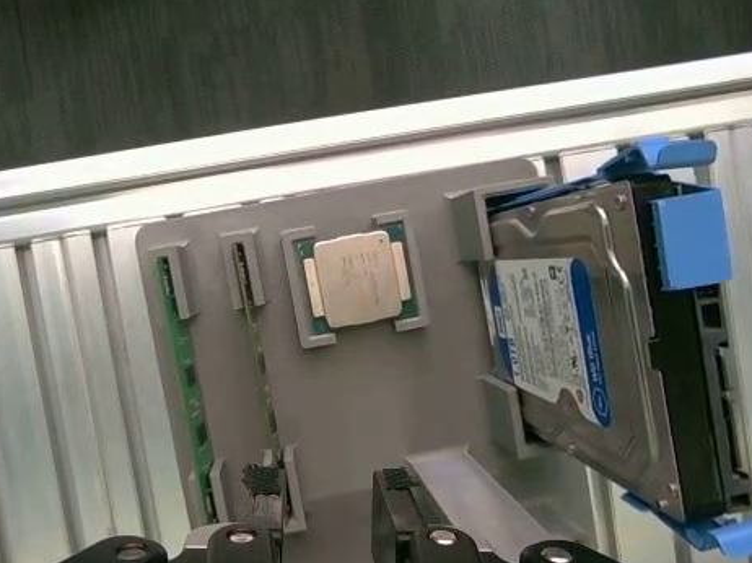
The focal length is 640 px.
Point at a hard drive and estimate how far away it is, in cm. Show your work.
Pixel: (609, 336)
Edges: (598, 185), (625, 486)
Apparent size = sqrt((625 - 598)^2 + (486 - 185)^2) = 302 px
Physical size: about 10.0 cm
Distance = focal length * physical size / apparent size = 640 * 10.0 / 302 = 21.2 cm
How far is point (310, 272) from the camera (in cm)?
31.4
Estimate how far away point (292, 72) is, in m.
1.178
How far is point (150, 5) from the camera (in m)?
1.165
